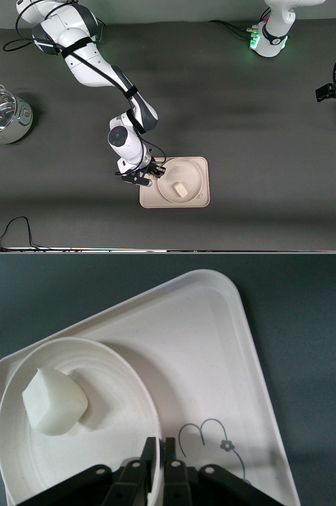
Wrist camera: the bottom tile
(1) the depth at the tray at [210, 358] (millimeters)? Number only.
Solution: 169
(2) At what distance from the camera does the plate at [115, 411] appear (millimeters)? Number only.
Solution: 194
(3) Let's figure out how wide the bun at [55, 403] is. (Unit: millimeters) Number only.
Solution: 52
